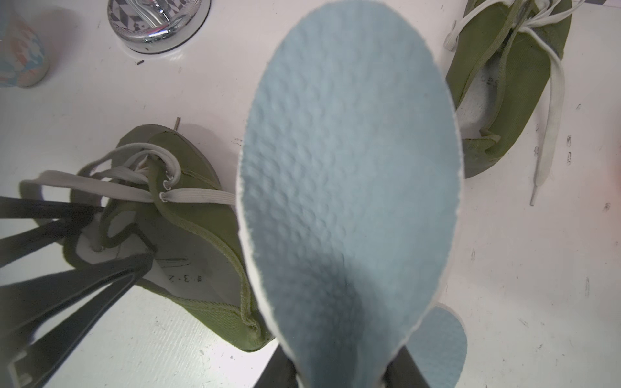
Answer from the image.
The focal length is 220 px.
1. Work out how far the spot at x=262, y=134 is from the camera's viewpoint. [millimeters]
55 millimetres
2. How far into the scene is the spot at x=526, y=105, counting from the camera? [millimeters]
215 millimetres
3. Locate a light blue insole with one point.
x=346, y=175
